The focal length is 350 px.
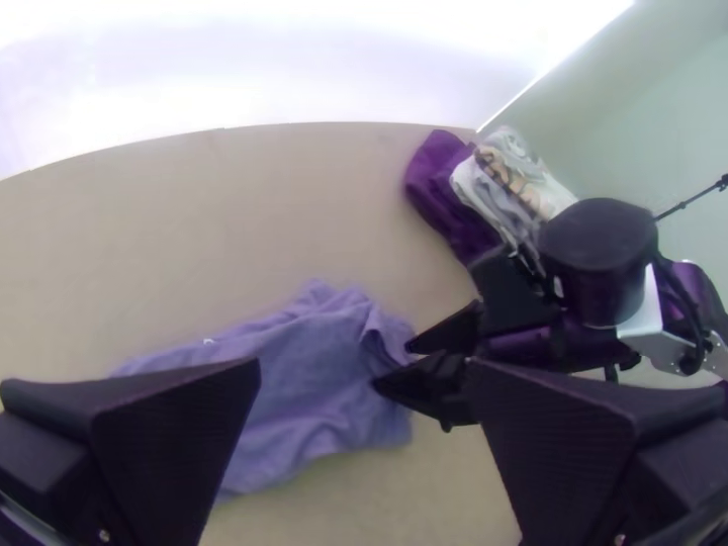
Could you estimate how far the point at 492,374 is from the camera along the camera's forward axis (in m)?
0.090

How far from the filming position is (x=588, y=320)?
18.4 cm

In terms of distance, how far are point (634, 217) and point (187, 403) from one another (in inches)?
8.36

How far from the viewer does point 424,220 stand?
542 millimetres

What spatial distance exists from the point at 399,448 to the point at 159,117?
599 mm

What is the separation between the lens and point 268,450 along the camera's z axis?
28.9cm

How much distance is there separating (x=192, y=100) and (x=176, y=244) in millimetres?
283

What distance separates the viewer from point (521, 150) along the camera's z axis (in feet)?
1.675

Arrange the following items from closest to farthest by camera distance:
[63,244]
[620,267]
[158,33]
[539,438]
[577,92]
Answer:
1. [539,438]
2. [620,267]
3. [63,244]
4. [158,33]
5. [577,92]

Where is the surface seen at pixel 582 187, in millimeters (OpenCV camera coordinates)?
(1230, -486, 1646)

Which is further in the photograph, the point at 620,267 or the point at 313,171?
the point at 313,171

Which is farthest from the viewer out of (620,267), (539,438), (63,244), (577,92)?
(577,92)

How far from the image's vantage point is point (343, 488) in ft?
1.071

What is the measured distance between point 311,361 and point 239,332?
0.080m

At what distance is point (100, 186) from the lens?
313mm

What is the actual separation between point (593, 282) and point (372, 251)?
335mm

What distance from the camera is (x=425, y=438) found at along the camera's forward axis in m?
0.398

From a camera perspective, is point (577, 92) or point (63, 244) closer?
point (63, 244)

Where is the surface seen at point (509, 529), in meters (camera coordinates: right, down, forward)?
(0.227, 0.397, 0.399)

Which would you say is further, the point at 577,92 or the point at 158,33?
the point at 577,92

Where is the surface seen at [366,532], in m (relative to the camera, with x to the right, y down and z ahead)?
(0.003, 0.292, 0.315)

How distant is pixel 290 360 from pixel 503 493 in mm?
386

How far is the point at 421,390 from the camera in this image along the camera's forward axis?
0.242 meters
